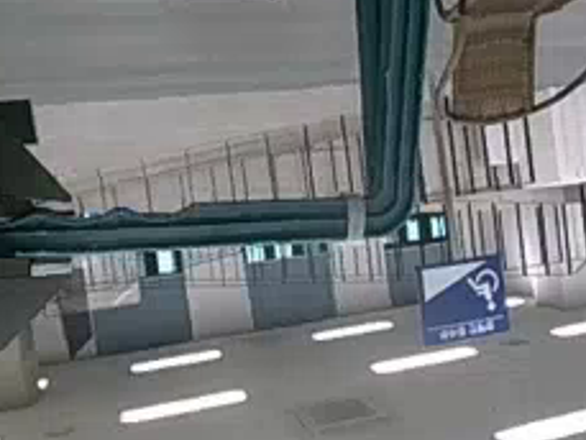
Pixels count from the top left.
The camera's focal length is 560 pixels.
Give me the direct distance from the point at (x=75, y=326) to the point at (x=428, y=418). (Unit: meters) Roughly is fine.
5.6 metres

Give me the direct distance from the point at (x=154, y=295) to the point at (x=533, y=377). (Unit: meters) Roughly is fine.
5.4 metres

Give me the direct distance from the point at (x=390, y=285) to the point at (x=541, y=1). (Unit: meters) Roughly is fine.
7.0 metres

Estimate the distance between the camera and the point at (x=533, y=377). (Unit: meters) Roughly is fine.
4.8 metres

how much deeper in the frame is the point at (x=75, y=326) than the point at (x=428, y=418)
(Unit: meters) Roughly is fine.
3.7 metres

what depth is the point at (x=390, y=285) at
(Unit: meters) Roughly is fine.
8.6 metres

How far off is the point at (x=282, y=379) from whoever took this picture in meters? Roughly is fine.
5.8 metres

